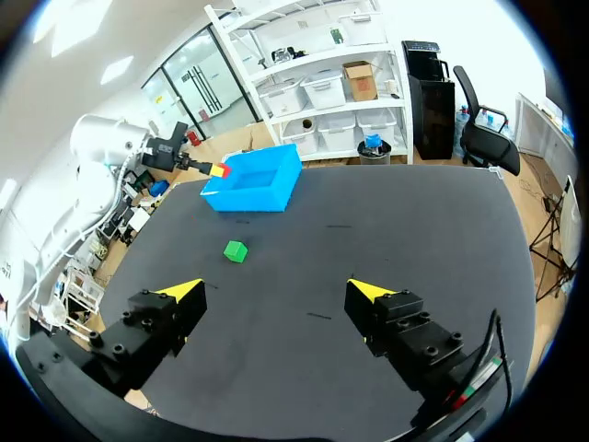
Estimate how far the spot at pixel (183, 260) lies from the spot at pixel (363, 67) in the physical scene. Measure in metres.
1.378 metres
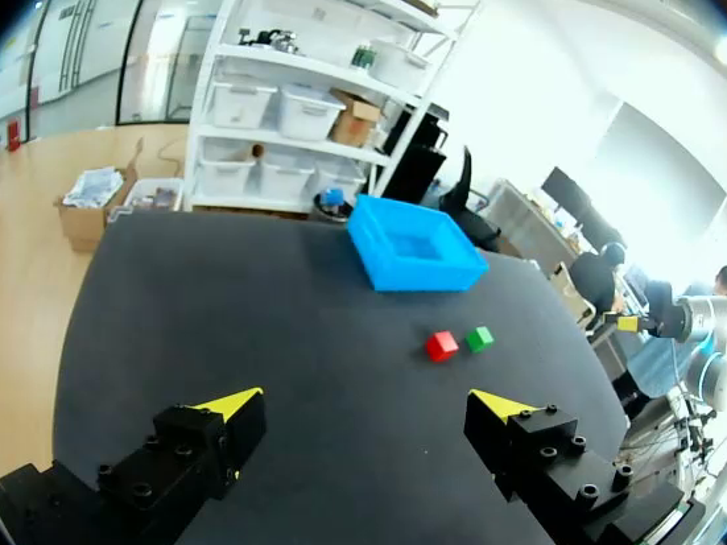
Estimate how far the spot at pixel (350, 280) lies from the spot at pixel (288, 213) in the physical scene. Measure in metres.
1.362 metres
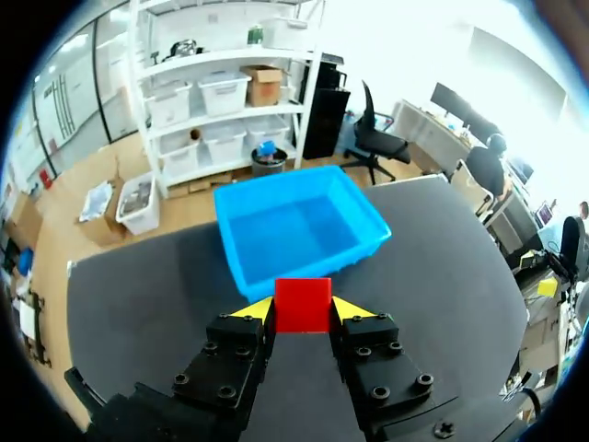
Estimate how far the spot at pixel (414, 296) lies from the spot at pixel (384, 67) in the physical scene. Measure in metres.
2.358 metres
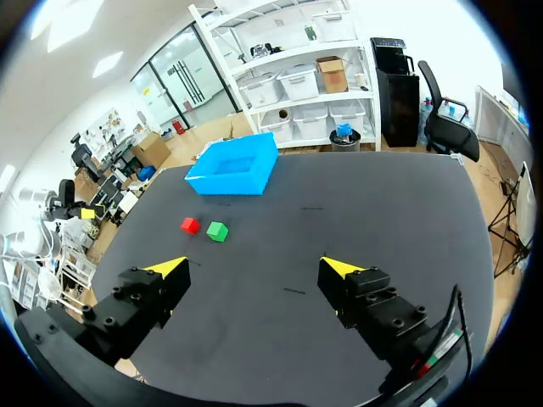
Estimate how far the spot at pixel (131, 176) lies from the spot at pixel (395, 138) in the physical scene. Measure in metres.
4.463 metres
